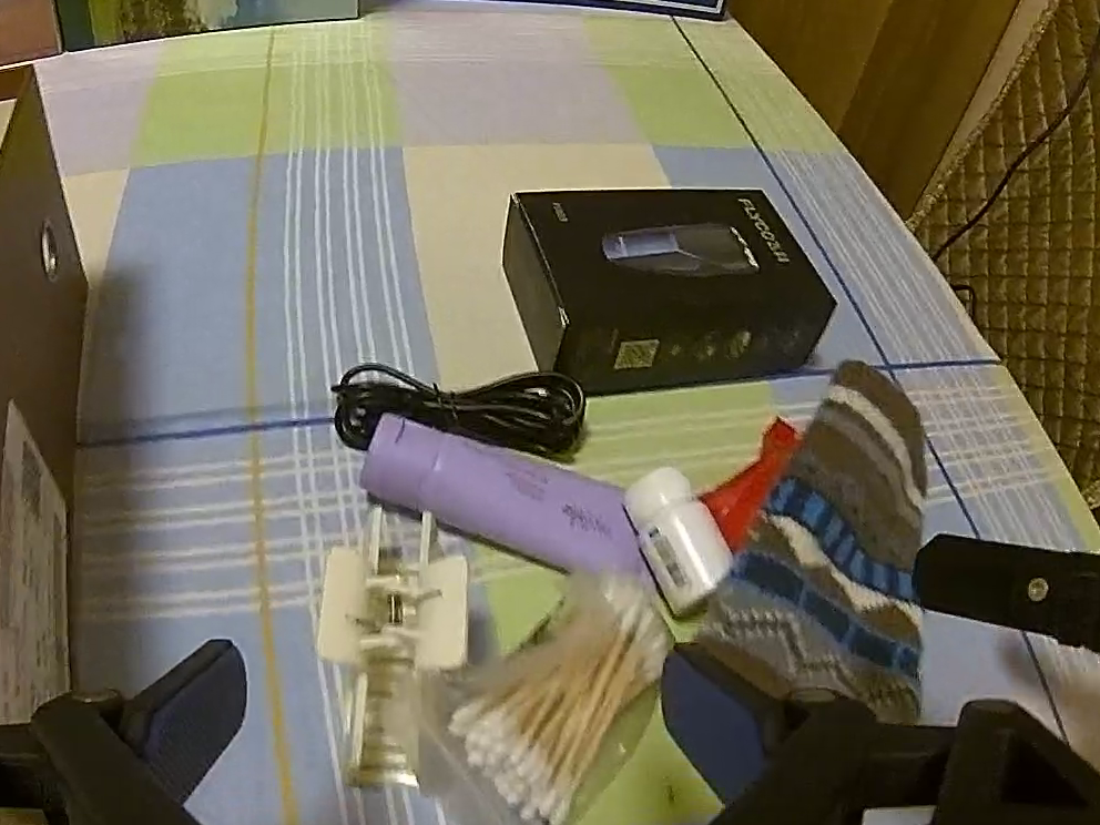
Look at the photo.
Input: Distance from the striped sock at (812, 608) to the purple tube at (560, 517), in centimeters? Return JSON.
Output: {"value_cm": 9.2}
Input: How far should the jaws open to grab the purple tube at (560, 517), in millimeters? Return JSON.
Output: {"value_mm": 33}
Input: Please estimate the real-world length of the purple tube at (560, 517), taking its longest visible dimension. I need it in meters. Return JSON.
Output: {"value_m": 0.100}
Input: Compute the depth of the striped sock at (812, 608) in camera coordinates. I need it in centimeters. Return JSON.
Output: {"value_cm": 24.8}
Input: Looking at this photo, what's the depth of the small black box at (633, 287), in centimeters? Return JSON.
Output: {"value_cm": 31.3}
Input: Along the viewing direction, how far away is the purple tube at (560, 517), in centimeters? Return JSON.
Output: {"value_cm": 28.4}
